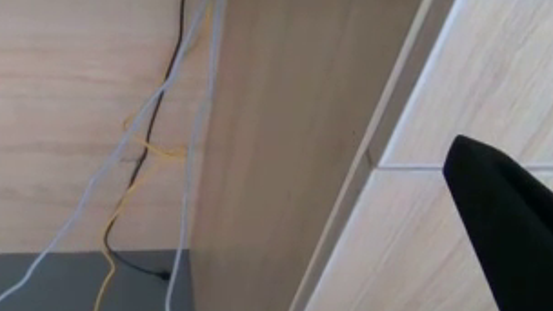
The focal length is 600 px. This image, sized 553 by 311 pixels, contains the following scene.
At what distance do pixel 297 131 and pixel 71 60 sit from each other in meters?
0.473

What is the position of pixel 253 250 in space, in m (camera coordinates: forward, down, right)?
(0.686, 0.109, -0.029)

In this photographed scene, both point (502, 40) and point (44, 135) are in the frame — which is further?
point (44, 135)

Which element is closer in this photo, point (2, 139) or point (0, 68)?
point (0, 68)

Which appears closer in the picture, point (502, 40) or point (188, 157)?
point (502, 40)

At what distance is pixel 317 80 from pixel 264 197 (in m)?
0.190

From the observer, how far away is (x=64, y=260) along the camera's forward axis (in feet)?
3.778

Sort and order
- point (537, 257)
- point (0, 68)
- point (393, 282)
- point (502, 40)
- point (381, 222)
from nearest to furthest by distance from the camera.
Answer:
point (537, 257) → point (502, 40) → point (381, 222) → point (393, 282) → point (0, 68)

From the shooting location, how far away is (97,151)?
39.17 inches

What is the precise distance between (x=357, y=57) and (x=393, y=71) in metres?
0.050

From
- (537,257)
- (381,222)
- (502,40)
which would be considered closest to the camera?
(537,257)

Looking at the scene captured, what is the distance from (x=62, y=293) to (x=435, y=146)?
2.996ft

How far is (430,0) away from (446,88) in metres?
0.058

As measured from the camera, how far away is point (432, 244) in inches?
18.80

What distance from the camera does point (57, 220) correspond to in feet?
3.631

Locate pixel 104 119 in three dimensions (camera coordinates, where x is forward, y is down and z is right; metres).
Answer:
(0.948, -0.059, -0.282)

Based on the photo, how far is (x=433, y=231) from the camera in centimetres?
46.6

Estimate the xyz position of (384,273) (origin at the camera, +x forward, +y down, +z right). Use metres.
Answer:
(0.495, 0.095, 0.083)

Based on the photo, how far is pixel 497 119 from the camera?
403mm

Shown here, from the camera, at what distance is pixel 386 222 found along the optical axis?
444mm

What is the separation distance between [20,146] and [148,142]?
216mm

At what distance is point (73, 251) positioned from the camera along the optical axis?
117.7 cm

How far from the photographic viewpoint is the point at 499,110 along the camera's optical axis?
396mm
